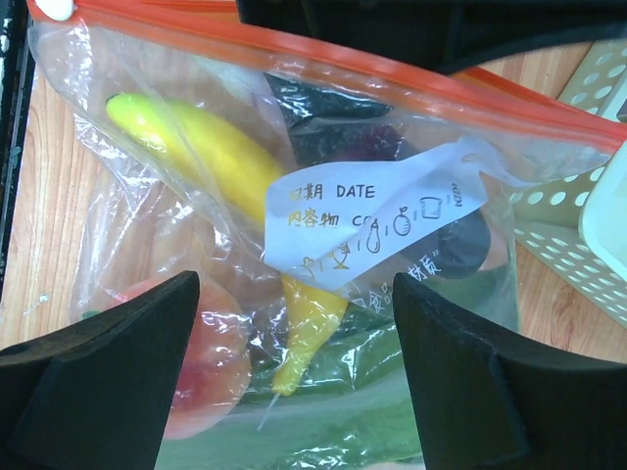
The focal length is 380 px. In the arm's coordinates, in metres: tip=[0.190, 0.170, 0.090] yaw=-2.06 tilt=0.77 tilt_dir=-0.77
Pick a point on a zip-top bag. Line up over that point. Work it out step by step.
Zip-top bag: at (294, 245)
Spot straight below the gripper: (294, 282)
Error right in the image ≈ -0.002 m
Error up in the image ≈ 0.017 m
Image right, in the arm's axes = (cos(yaw), sin(yaw)) = (cos(-2.06), sin(-2.06)) = (-0.470, -0.883)
Image up, in the arm's axes = (-sin(yaw), cos(yaw)) = (0.883, -0.470)
Move = error right × image right + error up × image up = -0.002 × (-0.470, -0.883) + 0.017 × (0.883, -0.470) = (0.016, -0.006) m
Target = tip + move = (0.190, 0.170) + (0.016, -0.006) = (0.206, 0.164) m
Length of the move = √(0.016² + (-0.006)²) = 0.017 m
Lined up already (within 0.02 m)? 0.017 < 0.02, so yes
